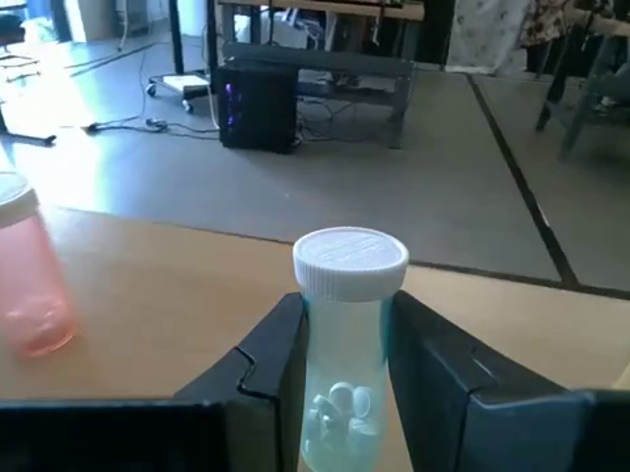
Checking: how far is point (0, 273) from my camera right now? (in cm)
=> The depth is 13.2 centimetres.
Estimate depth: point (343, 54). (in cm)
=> Close to 273.3 centimetres.
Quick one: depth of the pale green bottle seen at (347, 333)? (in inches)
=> 3.9 inches.
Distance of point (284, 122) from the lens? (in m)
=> 2.599 metres or so.
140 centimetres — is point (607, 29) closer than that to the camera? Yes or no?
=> No
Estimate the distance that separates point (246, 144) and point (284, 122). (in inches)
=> Approximately 11.6 inches.
